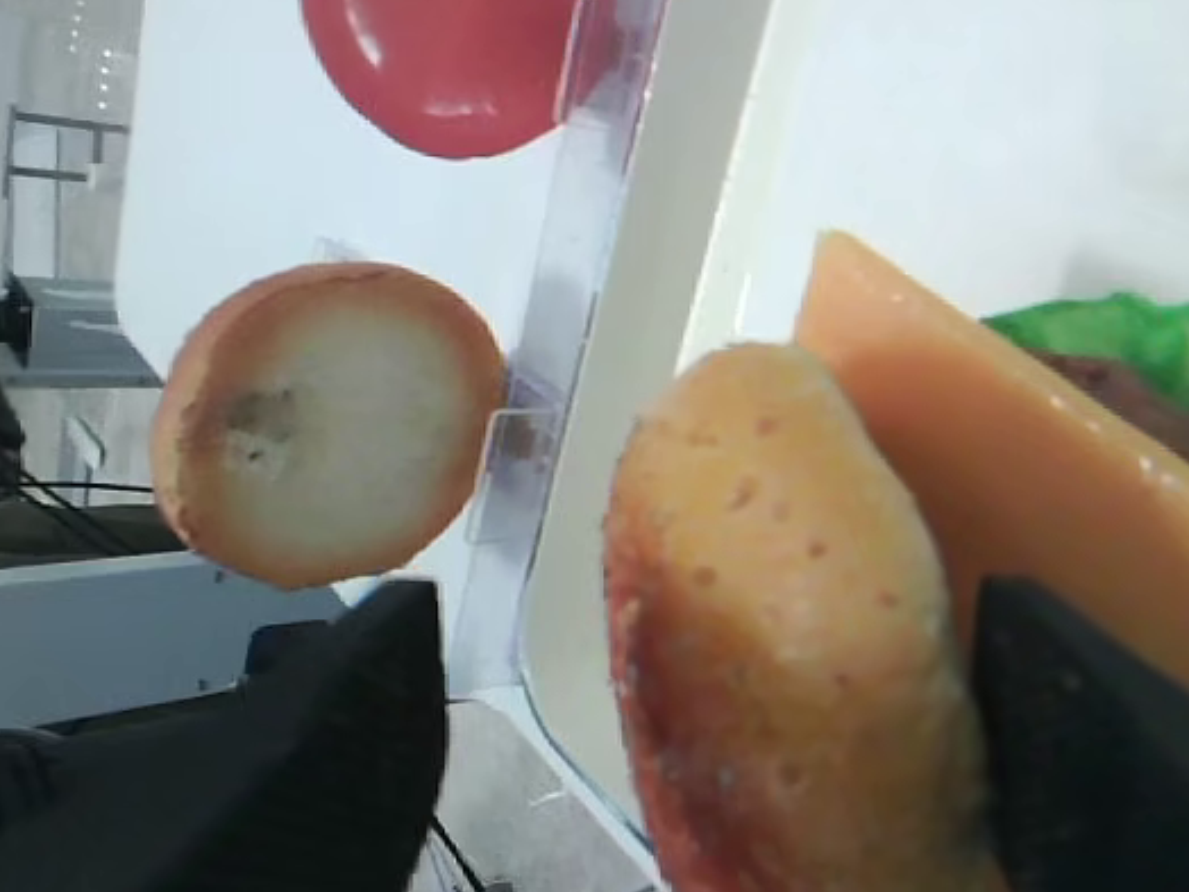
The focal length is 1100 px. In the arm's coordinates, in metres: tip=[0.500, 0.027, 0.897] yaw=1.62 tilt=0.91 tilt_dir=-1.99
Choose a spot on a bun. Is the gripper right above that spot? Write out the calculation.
Bun: pixel (786, 752)
Where the gripper would land: (706, 648)
Error right in the image ≈ 0.017 m
Error up in the image ≈ -0.007 m
Image right, in the arm's axes = (cos(yaw), sin(yaw)) = (cos(1.62), sin(1.62)) = (-0.049, 0.999)
Image up, in the arm's axes = (-sin(yaw), cos(yaw)) = (-0.999, -0.049)
Move = error right * image right + error up * image up = 0.017 * (-0.049, 0.999) + (-0.007) * (-0.999, -0.049) = (0.006, 0.017) m
New position = tip + move = (0.500, 0.027) + (0.006, 0.017) = (0.506, 0.044) m
Length of the move = sqrt(0.006^2 + 0.017^2) = 0.018 m
Lined up (within 0.02 m)? 0.018 < 0.02, so yes
